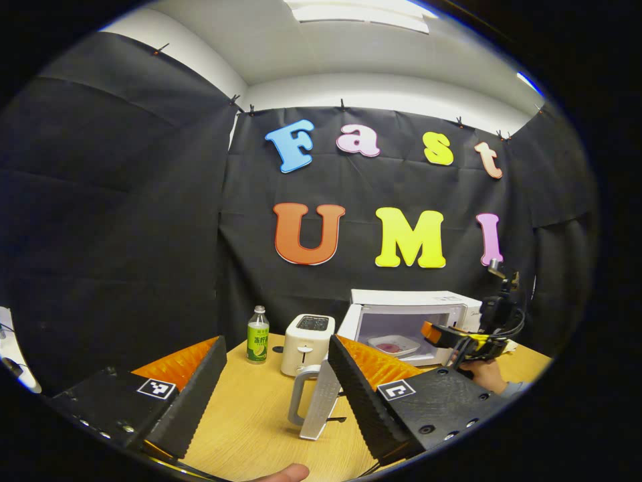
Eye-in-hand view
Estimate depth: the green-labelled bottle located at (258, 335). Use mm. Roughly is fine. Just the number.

513

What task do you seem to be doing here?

Using a microwave oven

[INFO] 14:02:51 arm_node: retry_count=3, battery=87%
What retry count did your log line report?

The log line reported a retry count of 3.

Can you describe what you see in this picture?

A wide-angle view shows gripper jaws over a wooden table with an open white microwave, a toaster and a bottle, in front of a black curtain with colourful letters on it.

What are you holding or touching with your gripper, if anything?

Your jaws are close to the open microwave door, but it isn't clear whether they are touching it.

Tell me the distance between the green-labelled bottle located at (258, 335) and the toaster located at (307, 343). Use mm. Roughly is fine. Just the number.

148

